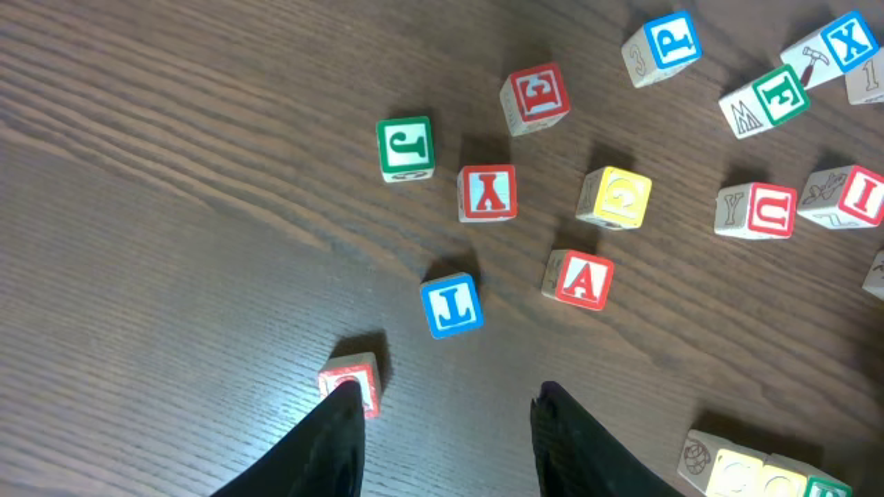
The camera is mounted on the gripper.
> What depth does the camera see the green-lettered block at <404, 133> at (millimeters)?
~251 mm
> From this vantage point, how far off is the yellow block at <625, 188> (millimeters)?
~261 mm
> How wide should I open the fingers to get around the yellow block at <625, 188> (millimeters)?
~30 mm
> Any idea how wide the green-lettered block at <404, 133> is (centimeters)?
~3.0 cm
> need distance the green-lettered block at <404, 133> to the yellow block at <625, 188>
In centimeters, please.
~13.1 cm
